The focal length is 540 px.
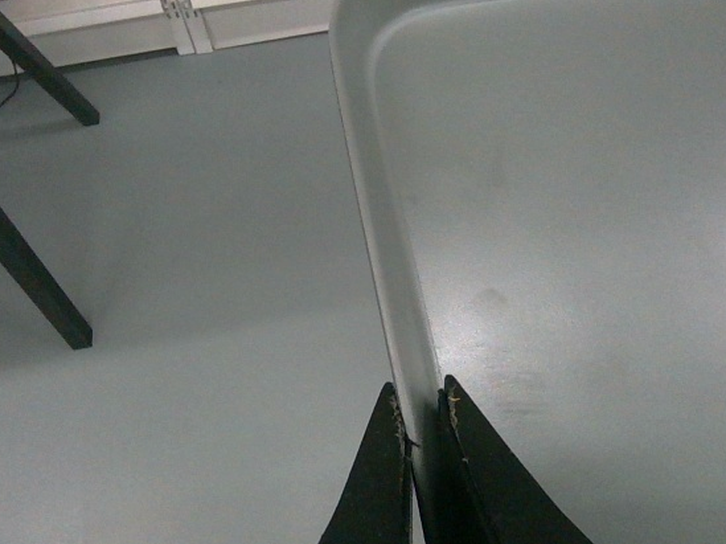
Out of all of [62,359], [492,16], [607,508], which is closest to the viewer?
[607,508]

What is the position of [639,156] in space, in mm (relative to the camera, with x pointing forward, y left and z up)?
(125, -65, 27)

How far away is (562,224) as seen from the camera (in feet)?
0.39

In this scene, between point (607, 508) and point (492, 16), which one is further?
point (492, 16)

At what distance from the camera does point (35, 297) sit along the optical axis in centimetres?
89.0

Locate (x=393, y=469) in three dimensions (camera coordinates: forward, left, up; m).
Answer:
(0.074, -0.004, -0.028)

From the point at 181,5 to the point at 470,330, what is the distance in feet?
4.36

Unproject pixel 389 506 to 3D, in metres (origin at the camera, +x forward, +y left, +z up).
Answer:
(0.068, -0.003, -0.030)

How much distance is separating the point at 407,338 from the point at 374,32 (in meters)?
0.08

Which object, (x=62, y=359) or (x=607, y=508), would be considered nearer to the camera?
(x=607, y=508)

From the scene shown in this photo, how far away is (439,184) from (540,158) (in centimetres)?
2.5

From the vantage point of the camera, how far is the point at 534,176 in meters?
0.12

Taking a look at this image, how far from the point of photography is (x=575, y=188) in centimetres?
12.2

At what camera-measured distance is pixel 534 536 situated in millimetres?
63

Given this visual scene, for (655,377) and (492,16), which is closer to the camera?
(655,377)

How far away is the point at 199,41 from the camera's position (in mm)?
1311

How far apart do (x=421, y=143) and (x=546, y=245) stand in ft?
0.12

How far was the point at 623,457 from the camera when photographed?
98mm

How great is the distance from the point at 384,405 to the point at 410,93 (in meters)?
0.08

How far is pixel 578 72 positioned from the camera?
0.14 metres

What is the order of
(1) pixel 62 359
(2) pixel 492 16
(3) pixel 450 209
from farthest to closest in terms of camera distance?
(1) pixel 62 359 > (2) pixel 492 16 > (3) pixel 450 209

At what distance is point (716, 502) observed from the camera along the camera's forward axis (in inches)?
3.73

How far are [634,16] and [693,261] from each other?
74 mm
